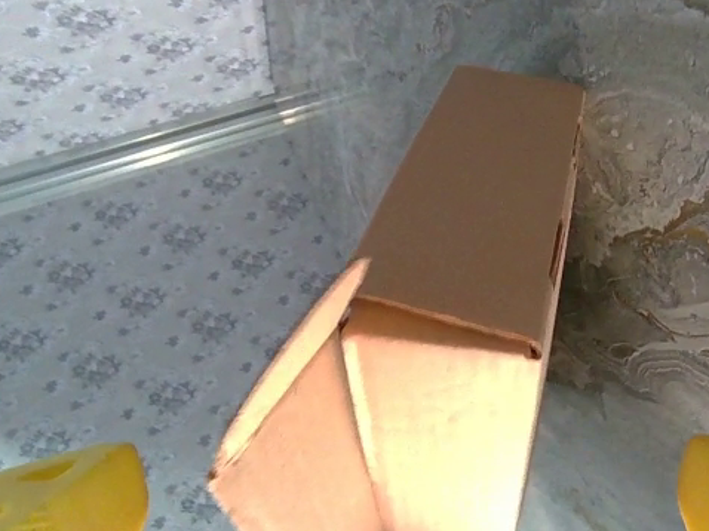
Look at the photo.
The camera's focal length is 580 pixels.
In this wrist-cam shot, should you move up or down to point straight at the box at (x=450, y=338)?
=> up
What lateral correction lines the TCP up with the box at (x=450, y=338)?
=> 0.7 cm right
